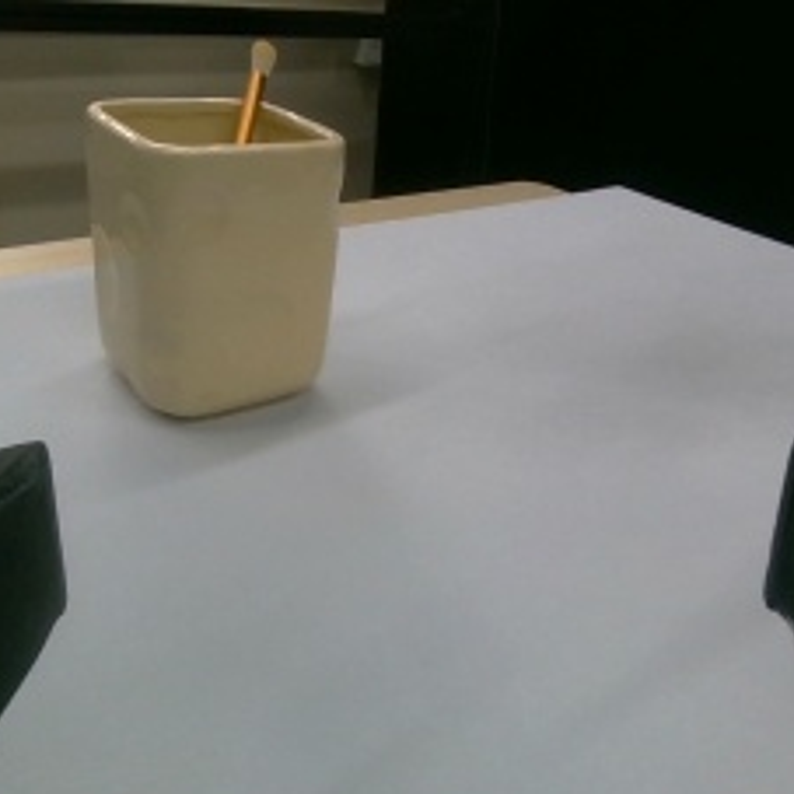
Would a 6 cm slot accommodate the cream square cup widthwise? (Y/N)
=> N
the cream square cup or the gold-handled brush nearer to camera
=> the cream square cup
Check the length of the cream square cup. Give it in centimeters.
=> 13.4 cm
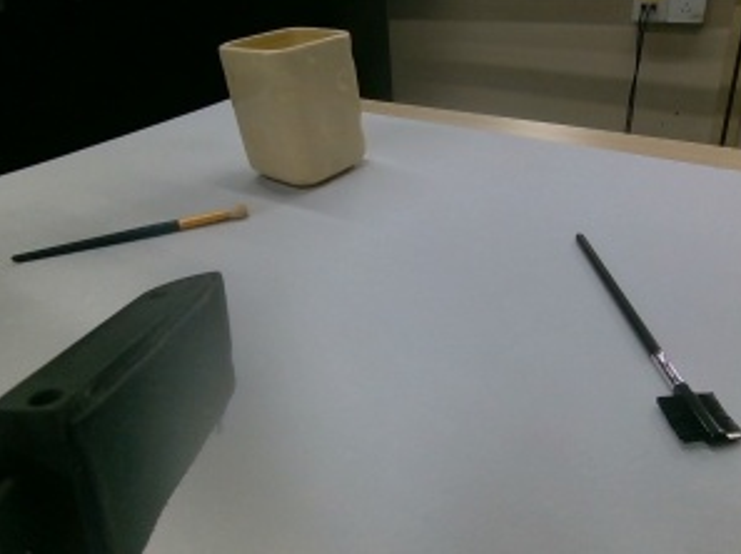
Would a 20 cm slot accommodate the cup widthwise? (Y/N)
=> Y
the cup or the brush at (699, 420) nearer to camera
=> the brush
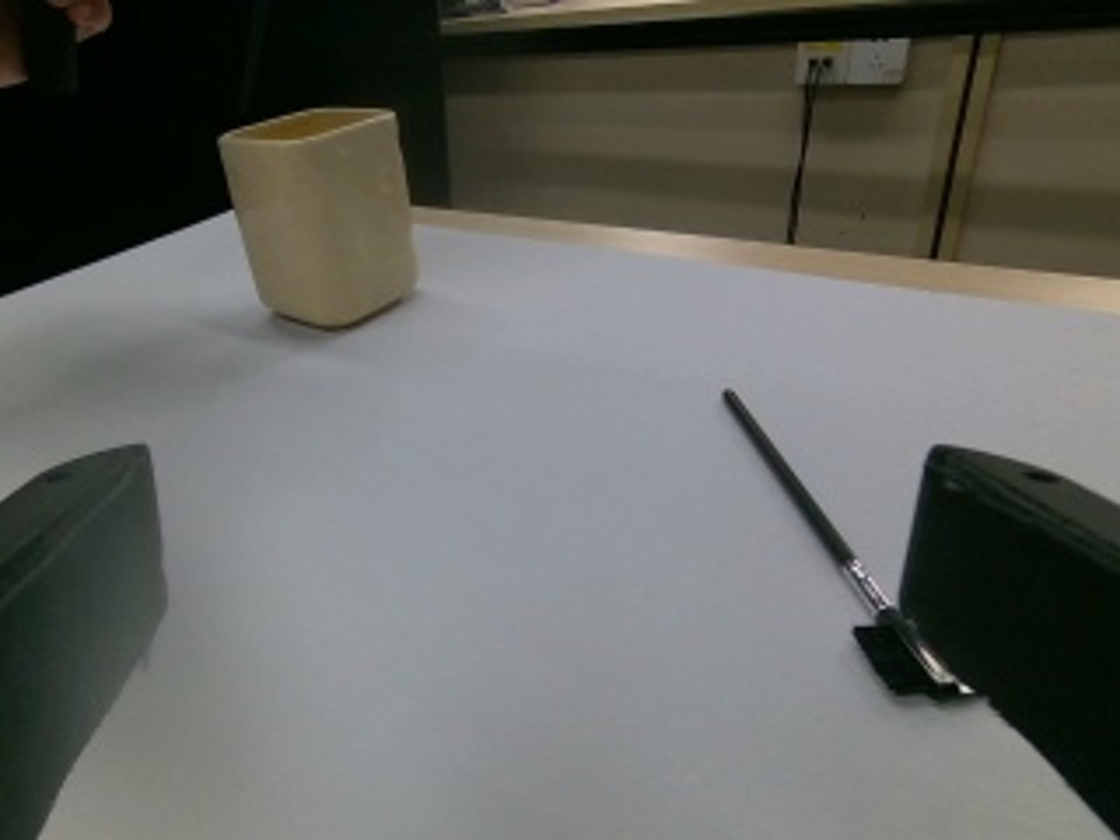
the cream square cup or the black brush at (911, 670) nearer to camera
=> the black brush
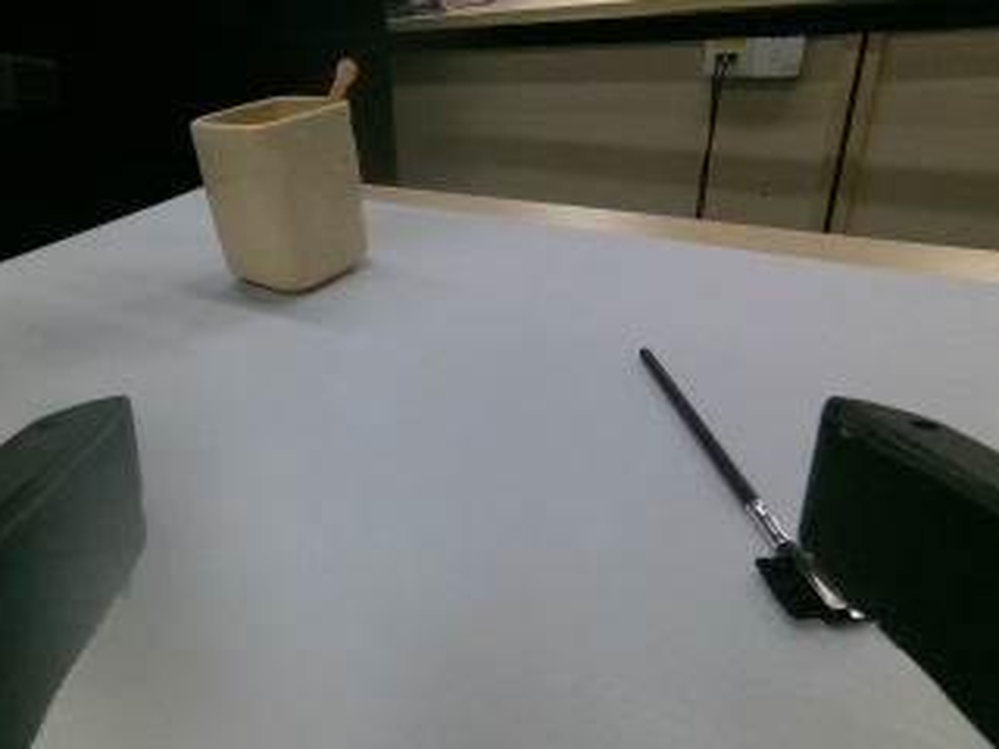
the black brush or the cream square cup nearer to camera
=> the black brush
